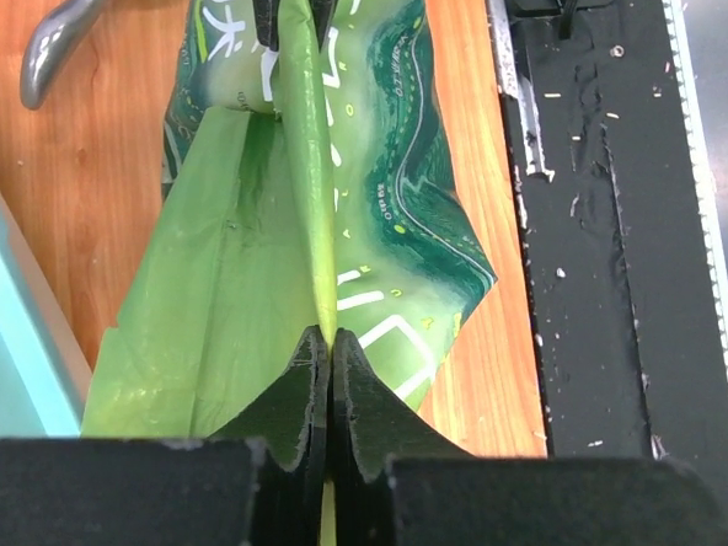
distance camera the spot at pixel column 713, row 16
364 mm
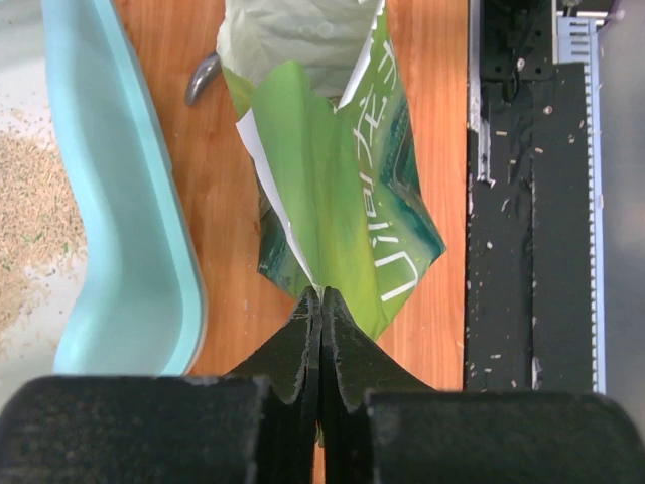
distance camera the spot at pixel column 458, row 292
421 mm
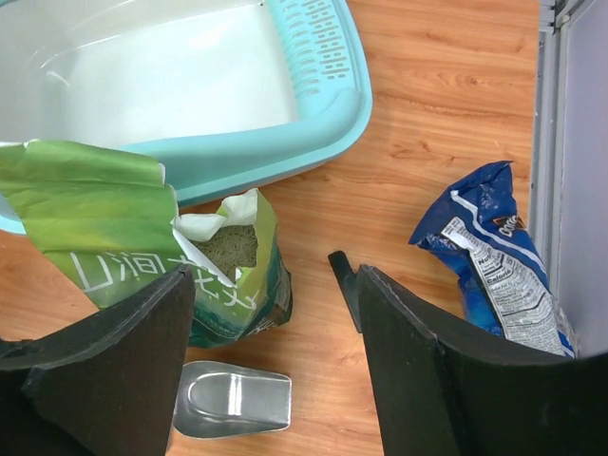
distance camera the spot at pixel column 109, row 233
275 mm
